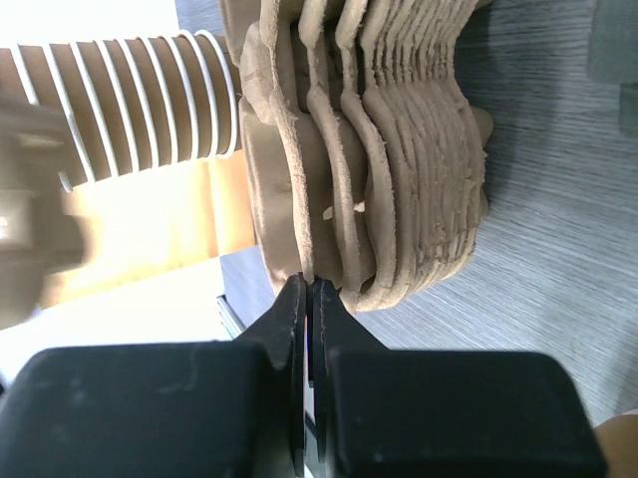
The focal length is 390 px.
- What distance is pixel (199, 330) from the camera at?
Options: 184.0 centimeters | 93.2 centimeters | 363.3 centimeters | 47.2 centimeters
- 93.2 centimeters
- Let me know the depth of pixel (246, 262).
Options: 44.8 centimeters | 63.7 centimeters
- 63.7 centimeters
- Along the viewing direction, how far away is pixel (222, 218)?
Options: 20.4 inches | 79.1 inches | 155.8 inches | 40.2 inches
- 20.4 inches
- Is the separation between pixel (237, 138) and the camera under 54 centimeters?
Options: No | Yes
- Yes
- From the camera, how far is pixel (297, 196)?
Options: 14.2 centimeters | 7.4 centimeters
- 14.2 centimeters
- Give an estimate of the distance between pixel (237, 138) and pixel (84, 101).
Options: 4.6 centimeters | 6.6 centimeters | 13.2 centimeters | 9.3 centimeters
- 9.3 centimeters
